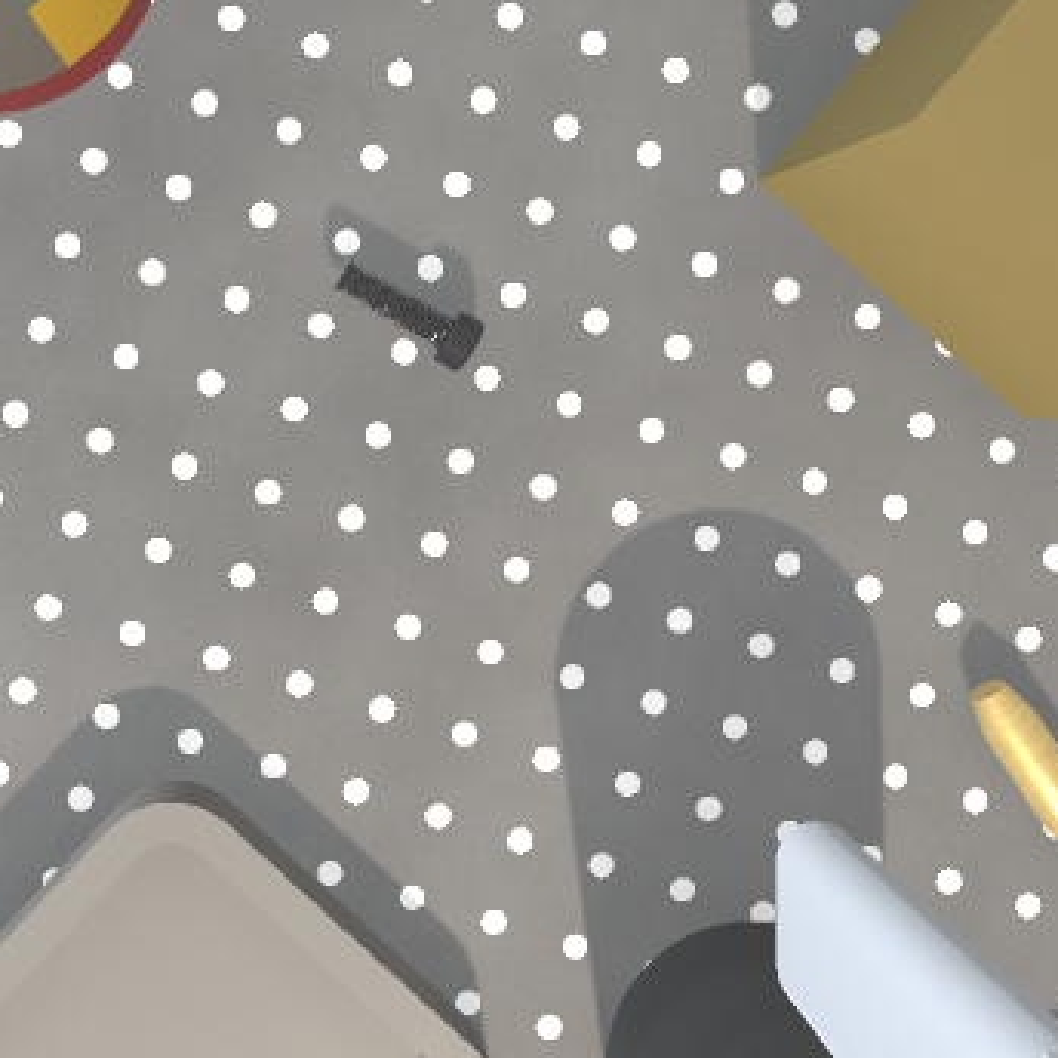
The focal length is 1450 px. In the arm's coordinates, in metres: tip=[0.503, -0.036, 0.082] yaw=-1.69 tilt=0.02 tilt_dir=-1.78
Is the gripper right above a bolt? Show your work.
Bolt: at (416, 315)
Going straight down, the gripper lands at: (310, 690)
Error right in the picture ~ 0.019 m
Error up in the picture ~ 0.062 m
Picture right, in the arm's axes = (cos(yaw), sin(yaw)) = (cos(-1.69), sin(-1.69)) = (-0.119, -0.993)
Picture up, in the arm's axes = (-sin(yaw), cos(yaw)) = (0.993, -0.119)
Move = error right * picture right + error up * picture up = 0.019 * (-0.119, -0.993) + 0.062 * (0.993, -0.119) = (0.059, -0.026) m
Goal = tip + move = (0.503, -0.036) + (0.059, -0.026) = (0.562, -0.062) m
Length of the move = sqrt(0.059**2 + (-0.026)**2) = 0.064 m
Lined up (within 0.02 m)? 0.064 >= 0.02, so no
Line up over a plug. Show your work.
Plug: at (1044, 773)
Going straight down, the gripper lands at: (310, 690)
Error right in the picture ~ 0.119 m
Error up in the picture ~ -0.015 m
Picture right, in the arm's axes = (cos(yaw), sin(yaw)) = (cos(-1.69), sin(-1.69)) = (-0.119, -0.993)
Picture up, in the arm's axes = (-sin(yaw), cos(yaw)) = (0.993, -0.119)
Move = error right * picture right + error up * picture up = 0.119 * (-0.119, -0.993) + (-0.015) * (0.993, -0.119) = (-0.029, -0.116) m
Goal = tip + move = (0.503, -0.036) + (-0.029, -0.116) = (0.474, -0.152) m
Length of the move = sqrt((-0.029)**2 + (-0.116)**2) = 0.120 m
Lined up already (within 0.02 m)? 0.120 >= 0.02, so no
